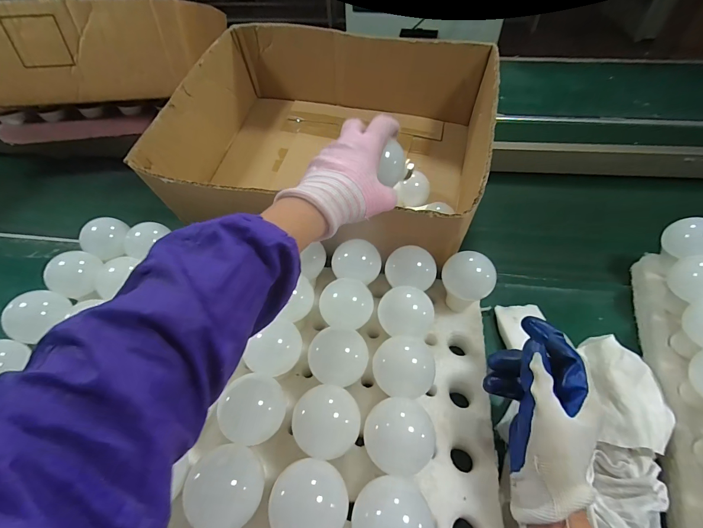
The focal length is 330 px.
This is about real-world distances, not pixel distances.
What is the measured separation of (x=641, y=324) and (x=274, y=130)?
2.213ft

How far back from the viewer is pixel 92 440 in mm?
162

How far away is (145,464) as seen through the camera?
0.546ft

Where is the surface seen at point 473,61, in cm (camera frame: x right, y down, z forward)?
(19.9, -33.0, 54.7)

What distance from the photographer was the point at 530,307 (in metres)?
0.460

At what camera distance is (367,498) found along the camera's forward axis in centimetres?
26.1

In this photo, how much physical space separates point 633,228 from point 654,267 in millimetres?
179

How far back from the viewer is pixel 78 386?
0.538 ft

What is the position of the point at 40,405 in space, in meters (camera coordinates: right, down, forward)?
(-0.147, 0.067, 0.158)

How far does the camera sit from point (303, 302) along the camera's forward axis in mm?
387

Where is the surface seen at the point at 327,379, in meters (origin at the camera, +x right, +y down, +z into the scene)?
(-0.024, 0.114, 0.330)

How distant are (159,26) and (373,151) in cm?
49.1

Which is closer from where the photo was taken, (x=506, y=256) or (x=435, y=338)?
(x=435, y=338)

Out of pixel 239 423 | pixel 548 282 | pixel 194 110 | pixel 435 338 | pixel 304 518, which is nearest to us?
pixel 304 518

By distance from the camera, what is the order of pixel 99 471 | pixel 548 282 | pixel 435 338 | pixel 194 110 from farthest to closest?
pixel 194 110, pixel 548 282, pixel 435 338, pixel 99 471

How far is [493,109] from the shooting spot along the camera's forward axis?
436 mm

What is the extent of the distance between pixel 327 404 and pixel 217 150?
1.738 feet

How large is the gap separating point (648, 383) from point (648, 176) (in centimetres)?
50.6

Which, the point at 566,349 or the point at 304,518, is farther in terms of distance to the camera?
the point at 566,349

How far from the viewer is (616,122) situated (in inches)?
30.08

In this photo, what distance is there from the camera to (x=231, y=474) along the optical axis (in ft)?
0.888

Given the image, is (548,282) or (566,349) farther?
(548,282)

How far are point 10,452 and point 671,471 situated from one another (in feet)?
1.656
